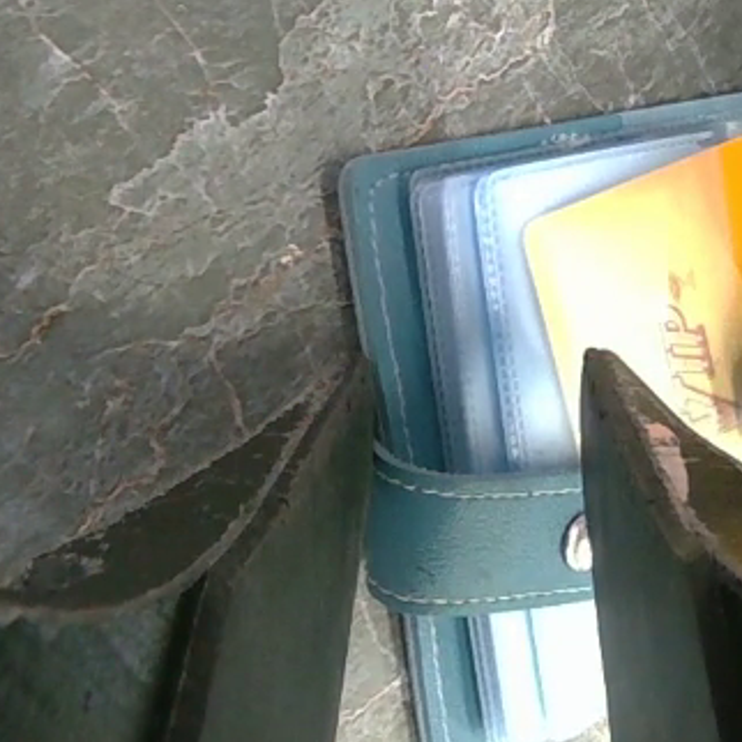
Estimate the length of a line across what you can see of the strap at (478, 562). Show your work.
Physical size ≈ 2.1 cm
Opposite edges: (474, 614), (487, 476)
Size in pixels = sqrt((487 - 474)^2 + (614 - 476)^2) = 139 px
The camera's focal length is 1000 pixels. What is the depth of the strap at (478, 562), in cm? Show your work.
Depth = focal length * physical size / size in pixels = 1000 * 2.1 / 139 = 15.1 cm
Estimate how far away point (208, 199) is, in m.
0.138
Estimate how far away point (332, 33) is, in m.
0.148
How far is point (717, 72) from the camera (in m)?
0.197
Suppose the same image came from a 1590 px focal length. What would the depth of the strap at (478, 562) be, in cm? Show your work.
Depth = focal length * physical size / size in pixels = 1590 * 2.1 / 139 = 24.0 cm
